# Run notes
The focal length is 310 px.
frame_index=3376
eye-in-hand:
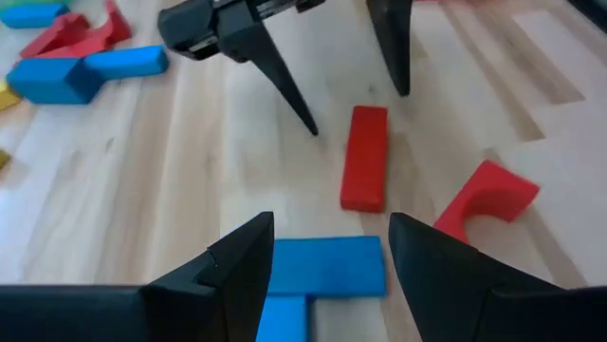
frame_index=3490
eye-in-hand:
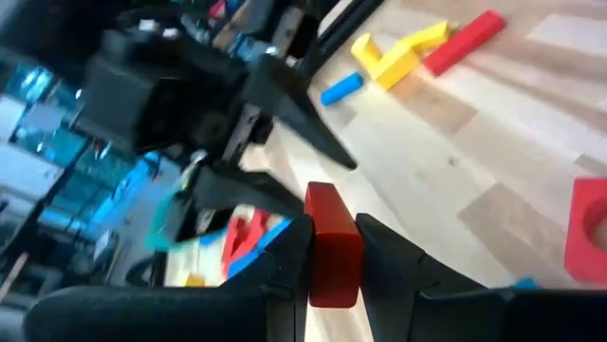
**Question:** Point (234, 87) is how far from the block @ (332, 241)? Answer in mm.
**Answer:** 140 millimetres

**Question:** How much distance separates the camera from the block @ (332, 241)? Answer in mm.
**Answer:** 88 millimetres

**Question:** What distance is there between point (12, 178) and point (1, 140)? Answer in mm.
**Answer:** 470 millimetres

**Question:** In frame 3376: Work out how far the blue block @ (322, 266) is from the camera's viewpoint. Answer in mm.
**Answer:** 159 millimetres

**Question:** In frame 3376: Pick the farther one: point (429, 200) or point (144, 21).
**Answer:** point (144, 21)

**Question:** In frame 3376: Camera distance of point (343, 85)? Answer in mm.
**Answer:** 251 millimetres

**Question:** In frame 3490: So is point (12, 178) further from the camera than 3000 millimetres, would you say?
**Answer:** yes

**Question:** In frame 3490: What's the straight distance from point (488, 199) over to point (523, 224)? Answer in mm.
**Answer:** 34 millimetres

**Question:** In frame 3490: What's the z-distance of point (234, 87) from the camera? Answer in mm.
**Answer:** 194 millimetres

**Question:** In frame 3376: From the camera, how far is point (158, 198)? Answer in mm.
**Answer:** 213 millimetres

